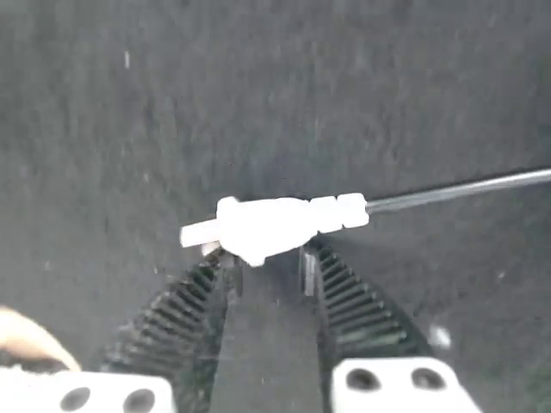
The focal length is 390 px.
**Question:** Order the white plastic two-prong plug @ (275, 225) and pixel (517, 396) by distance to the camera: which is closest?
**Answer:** the white plastic two-prong plug @ (275, 225)

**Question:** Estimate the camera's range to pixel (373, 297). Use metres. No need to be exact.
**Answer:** approximately 0.10 m

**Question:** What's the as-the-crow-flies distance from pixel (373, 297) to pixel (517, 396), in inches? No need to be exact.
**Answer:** approximately 4 in

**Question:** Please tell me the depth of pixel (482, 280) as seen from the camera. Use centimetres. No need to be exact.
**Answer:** approximately 12 cm

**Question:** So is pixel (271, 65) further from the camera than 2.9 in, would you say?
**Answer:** yes

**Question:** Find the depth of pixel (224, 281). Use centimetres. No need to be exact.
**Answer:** approximately 11 cm

